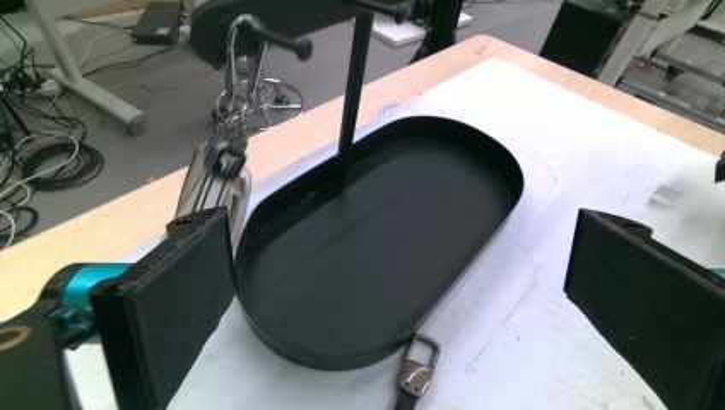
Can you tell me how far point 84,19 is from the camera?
75.77 inches

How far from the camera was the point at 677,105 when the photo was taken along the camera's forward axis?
69.77 inches

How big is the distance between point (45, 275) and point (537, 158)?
0.482 m

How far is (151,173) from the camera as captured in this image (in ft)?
4.034

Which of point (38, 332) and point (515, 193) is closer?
point (38, 332)

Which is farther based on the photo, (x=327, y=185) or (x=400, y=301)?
(x=327, y=185)

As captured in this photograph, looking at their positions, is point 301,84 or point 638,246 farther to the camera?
point 301,84

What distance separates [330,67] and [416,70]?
1.372m

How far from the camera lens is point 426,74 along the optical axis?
564mm

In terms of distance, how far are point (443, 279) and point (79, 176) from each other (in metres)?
1.318

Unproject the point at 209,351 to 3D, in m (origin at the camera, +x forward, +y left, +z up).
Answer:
(0.244, 0.101, -0.097)

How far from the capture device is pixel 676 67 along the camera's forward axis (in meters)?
2.114

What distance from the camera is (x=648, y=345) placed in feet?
0.234

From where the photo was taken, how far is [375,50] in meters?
2.022

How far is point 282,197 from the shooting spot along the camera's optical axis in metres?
0.316

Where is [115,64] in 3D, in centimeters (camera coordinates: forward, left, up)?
(167.0, 112.2, 64.0)

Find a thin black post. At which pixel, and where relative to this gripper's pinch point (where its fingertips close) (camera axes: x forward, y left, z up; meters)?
[354, 94], offset (0.166, 0.016, 0.090)

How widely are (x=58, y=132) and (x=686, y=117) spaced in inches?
105.20
